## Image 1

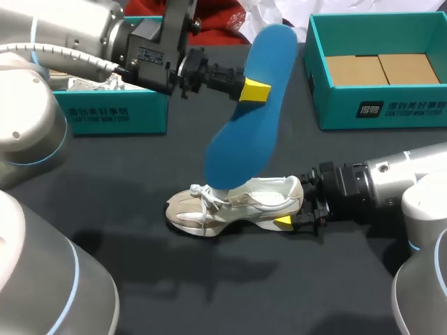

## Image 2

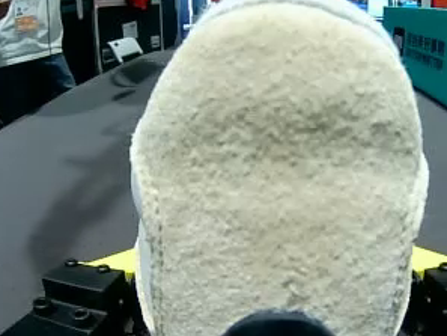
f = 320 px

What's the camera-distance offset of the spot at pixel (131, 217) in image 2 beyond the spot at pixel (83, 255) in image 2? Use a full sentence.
With the spot at pixel (83, 255) in image 2 set to zero depth, the spot at pixel (131, 217) in image 2 sits at 3.2 cm.

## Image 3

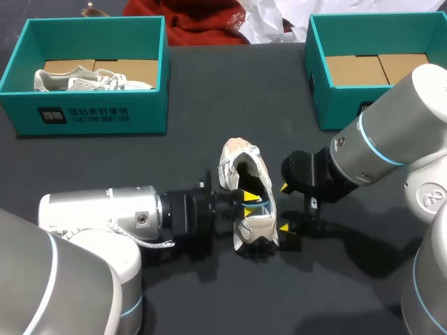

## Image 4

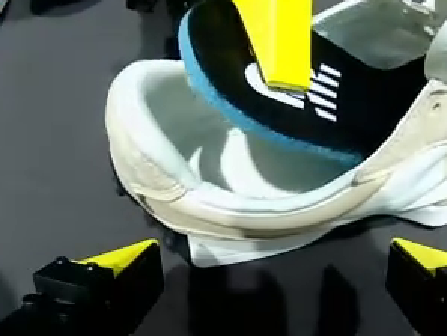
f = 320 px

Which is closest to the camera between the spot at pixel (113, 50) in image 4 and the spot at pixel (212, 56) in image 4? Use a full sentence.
In the depth comparison of the spot at pixel (113, 50) in image 4 and the spot at pixel (212, 56) in image 4, the closer one is the spot at pixel (212, 56) in image 4.

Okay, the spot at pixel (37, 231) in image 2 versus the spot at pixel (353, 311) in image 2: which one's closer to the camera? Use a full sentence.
Between the spot at pixel (37, 231) in image 2 and the spot at pixel (353, 311) in image 2, the lens is nearest to the spot at pixel (353, 311) in image 2.

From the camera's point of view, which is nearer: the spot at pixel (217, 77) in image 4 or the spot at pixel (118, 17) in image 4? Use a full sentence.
Comparing how far the spot at pixel (217, 77) in image 4 and the spot at pixel (118, 17) in image 4 are from the camera, the nearer is the spot at pixel (217, 77) in image 4.

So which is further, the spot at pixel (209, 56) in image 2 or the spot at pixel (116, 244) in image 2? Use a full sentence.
Ranking the spot at pixel (209, 56) in image 2 and the spot at pixel (116, 244) in image 2 by depth, the farther comes out as the spot at pixel (116, 244) in image 2.

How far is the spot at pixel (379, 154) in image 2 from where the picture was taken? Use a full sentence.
Along the camera's viewing axis, the spot at pixel (379, 154) in image 2 is 5.7 cm out.

